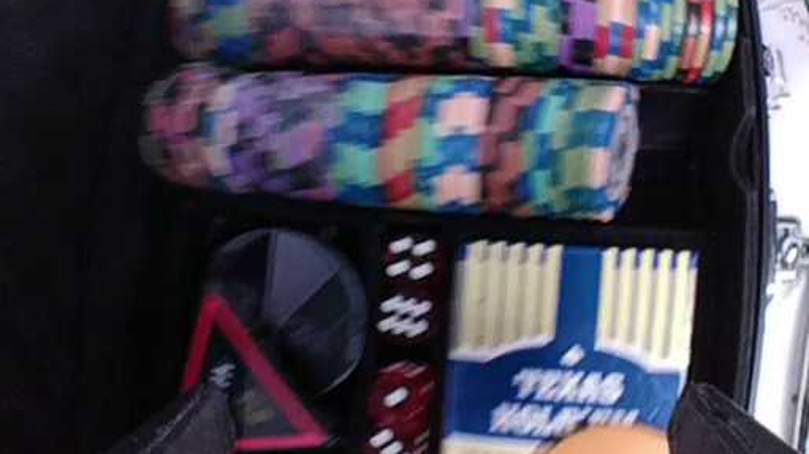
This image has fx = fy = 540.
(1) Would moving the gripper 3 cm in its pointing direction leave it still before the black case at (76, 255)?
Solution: yep
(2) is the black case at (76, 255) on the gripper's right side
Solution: nope
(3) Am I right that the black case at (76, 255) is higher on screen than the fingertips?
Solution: yep
